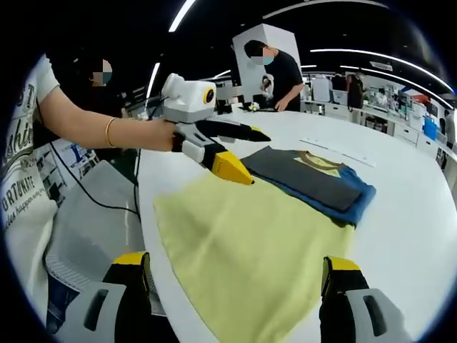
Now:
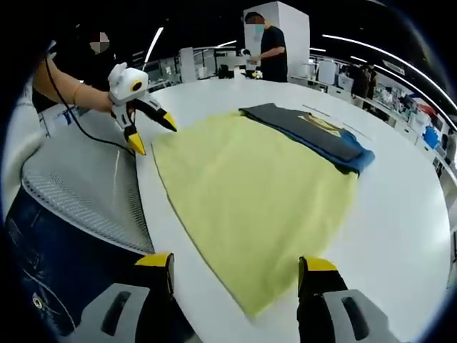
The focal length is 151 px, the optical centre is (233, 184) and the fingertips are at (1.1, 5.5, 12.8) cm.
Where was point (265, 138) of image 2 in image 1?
[261, 196]
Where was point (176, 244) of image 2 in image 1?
[182, 310]
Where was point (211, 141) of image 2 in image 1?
[207, 204]
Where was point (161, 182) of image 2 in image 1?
[164, 251]
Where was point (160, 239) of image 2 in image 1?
[168, 304]
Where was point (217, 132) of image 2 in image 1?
[214, 193]
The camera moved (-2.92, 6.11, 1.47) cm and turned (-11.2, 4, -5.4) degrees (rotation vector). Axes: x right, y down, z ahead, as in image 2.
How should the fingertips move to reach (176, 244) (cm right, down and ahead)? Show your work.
Same point in image 1: (182, 310)
Lens distortion: too large to triangulate
Estimated depth ≈ 14.6 cm
Right of the camera ≈ -6.1 cm
Down from the camera ≈ 6.5 cm
From the fingertips = (right, down, depth) - fingertips = (-6.1, 6.5, 14.6) - (1.1, 5.5, 12.8) = (-7.2, 1.0, 1.8) cm
Between the fingers? no
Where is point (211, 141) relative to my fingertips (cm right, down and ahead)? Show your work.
Same point in image 1: (207, 204)
Lens distortion: too large to triangulate
Estimated depth ≈ 27.9 cm
Right of the camera ≈ -4.4 cm
Down from the camera ≈ -8.4 cm
From the fingertips = (right, down, depth) - fingertips = (-4.4, -8.4, 27.9) - (1.1, 5.5, 12.8) = (-5.5, -13.9, 15.1) cm
Between the fingers? no
